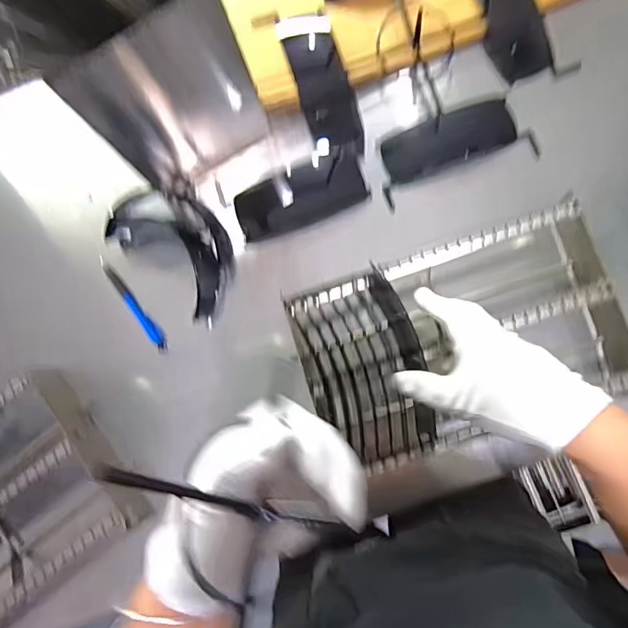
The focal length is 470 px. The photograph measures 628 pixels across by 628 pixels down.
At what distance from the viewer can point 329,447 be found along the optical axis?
255 millimetres

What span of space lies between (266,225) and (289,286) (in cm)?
11.6

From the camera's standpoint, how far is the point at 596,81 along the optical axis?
21.63 inches

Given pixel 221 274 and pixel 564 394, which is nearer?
pixel 564 394

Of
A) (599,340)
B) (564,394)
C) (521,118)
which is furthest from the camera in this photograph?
(521,118)

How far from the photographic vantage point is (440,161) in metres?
0.645

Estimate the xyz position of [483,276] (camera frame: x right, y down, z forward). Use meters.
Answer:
(0.194, -0.041, 0.538)

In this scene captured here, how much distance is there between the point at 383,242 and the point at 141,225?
0.911 ft

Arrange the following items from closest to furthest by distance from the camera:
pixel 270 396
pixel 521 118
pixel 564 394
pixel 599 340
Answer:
1. pixel 270 396
2. pixel 564 394
3. pixel 599 340
4. pixel 521 118

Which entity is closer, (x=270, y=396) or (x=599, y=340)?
(x=270, y=396)

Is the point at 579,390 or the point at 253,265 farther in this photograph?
the point at 253,265

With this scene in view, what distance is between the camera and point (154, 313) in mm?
556

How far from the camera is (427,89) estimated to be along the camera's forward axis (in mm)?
560

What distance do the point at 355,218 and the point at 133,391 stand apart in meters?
0.323

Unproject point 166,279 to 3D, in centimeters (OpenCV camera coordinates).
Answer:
(-17.2, -3.9, 56.4)

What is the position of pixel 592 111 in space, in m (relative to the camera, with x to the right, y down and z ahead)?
(0.316, -0.227, 0.548)

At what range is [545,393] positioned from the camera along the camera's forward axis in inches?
13.09

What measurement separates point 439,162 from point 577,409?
425 millimetres

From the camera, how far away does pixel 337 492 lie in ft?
0.785

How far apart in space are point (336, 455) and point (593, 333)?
371 mm

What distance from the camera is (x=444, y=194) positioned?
0.546m

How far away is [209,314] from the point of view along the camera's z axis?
21.26 inches

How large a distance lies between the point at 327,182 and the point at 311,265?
0.186 metres
